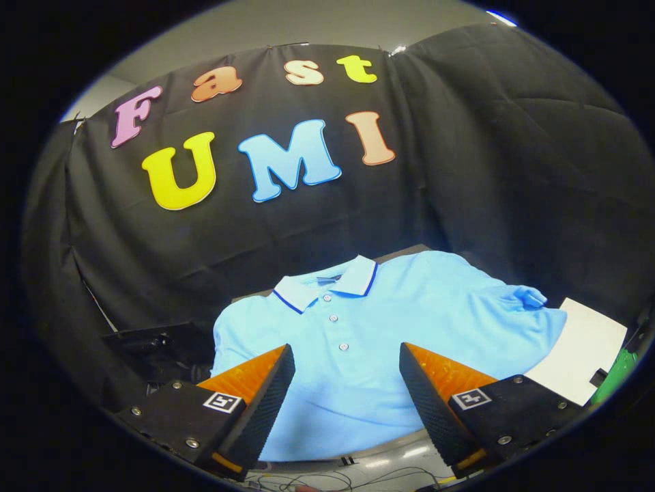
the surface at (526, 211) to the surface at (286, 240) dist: 0.954 m
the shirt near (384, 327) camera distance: 0.214 m
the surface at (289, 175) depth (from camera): 0.812 m
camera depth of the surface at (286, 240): 0.865 m
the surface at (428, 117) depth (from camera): 0.777 m
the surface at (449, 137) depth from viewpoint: 0.744 m
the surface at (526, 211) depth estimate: 0.584 m
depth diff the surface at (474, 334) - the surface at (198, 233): -0.595 m
